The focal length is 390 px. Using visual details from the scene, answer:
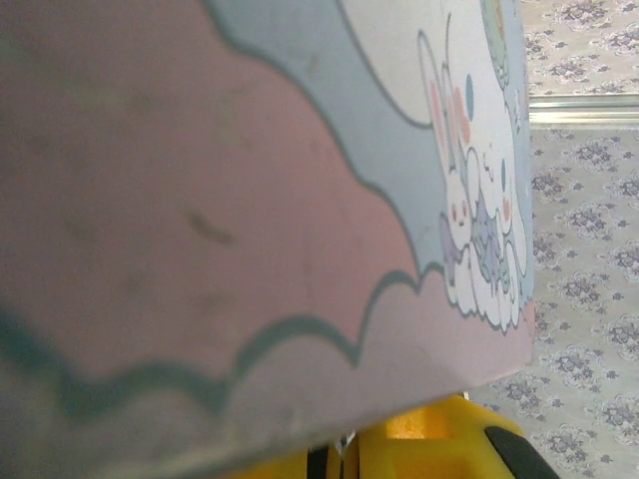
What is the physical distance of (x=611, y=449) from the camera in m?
0.545

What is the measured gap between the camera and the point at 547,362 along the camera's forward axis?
59.9 cm

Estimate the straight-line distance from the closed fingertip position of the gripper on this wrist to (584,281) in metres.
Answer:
0.656

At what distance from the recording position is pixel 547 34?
542 mm

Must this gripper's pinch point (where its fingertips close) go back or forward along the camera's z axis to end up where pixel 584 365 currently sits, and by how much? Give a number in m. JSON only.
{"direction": "forward", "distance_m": 0.488}

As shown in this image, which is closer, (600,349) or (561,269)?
(600,349)

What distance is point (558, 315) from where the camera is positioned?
1.999 feet

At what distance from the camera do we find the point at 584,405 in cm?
56.8

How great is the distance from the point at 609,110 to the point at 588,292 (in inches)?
11.98

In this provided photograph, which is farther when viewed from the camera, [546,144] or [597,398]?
[546,144]

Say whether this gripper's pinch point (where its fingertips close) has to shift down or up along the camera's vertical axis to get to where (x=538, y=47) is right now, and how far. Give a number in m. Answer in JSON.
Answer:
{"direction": "up", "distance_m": 0.317}

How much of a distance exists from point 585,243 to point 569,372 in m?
0.203

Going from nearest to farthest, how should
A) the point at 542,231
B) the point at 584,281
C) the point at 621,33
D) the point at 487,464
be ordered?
1. the point at 487,464
2. the point at 621,33
3. the point at 584,281
4. the point at 542,231

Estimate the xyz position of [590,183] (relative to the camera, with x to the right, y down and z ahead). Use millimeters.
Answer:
(438, -94, 638)

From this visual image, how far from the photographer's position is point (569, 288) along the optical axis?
2.009ft

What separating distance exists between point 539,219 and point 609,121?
0.199 m

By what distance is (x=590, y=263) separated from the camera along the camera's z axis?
610 millimetres

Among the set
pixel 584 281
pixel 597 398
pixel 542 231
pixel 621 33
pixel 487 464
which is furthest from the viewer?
pixel 542 231

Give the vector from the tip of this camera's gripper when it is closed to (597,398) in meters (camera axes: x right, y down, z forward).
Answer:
(0.397, 0.196, 0.472)

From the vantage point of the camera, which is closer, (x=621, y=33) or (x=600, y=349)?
(x=621, y=33)

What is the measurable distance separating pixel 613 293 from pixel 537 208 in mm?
172

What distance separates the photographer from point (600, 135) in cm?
64.9

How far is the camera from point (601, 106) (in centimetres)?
64.2

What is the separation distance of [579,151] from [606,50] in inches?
6.42

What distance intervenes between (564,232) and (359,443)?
27.36 inches

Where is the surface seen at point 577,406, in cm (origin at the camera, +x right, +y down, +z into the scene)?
(37.4, 24.6, 57.1)

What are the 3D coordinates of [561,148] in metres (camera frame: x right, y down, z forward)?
(0.409, -0.158, 0.668)
